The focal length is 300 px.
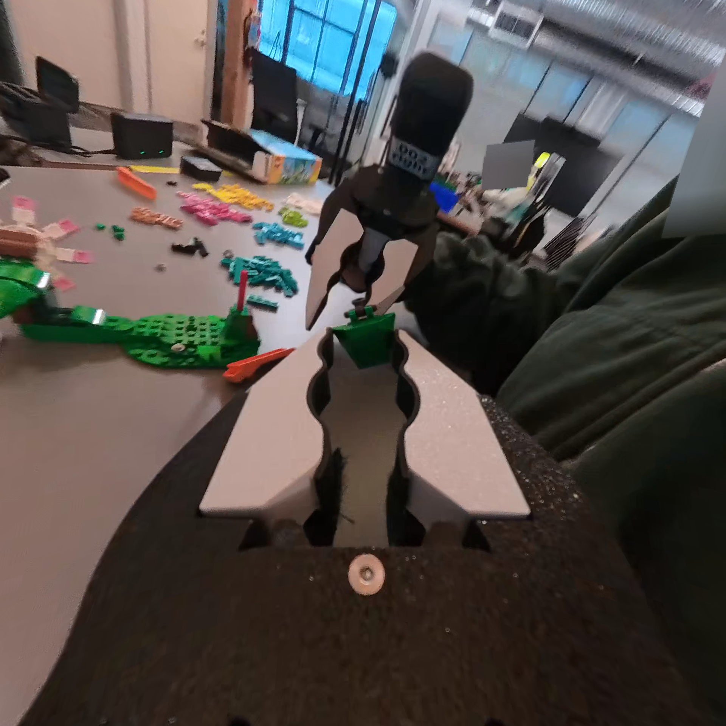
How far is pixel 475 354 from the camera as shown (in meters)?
0.338

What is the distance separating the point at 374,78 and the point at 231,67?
2.730 metres

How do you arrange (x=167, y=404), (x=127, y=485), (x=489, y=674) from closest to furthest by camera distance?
(x=489, y=674) < (x=127, y=485) < (x=167, y=404)

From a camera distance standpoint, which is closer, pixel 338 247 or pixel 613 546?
pixel 613 546

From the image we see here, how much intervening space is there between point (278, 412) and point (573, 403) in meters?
0.188

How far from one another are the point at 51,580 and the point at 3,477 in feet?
0.185

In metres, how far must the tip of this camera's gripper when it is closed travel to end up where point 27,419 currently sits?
0.183

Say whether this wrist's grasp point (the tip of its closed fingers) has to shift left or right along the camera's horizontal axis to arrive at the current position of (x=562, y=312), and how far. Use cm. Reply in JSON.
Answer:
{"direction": "right", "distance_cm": 19.6}

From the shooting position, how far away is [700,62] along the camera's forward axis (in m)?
3.420

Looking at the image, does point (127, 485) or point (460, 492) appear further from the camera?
point (127, 485)

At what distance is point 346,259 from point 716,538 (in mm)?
241

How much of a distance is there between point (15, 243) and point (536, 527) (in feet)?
0.939

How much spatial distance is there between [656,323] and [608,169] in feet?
20.002

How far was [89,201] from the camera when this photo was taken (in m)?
0.353

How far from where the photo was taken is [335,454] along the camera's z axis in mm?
213

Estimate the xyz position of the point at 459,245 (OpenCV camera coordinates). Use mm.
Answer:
(102, -124, 320)

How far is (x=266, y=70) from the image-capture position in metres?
2.212

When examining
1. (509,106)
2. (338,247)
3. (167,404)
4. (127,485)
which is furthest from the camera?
(509,106)

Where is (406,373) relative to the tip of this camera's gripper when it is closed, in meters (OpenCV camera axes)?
(0.015, 0.019, -0.049)

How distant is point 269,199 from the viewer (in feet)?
2.028

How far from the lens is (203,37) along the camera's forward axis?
3.829m

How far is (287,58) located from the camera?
487.1cm

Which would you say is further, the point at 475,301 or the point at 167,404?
the point at 475,301

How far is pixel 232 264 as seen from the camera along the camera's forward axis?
0.348 metres

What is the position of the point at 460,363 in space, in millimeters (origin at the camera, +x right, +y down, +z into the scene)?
(113, 1, 353)

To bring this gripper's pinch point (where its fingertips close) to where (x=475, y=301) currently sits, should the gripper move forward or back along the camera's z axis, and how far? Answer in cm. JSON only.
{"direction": "forward", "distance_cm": 16.4}

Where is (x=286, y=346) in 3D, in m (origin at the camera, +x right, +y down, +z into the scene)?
(-0.071, -0.015, 0.284)
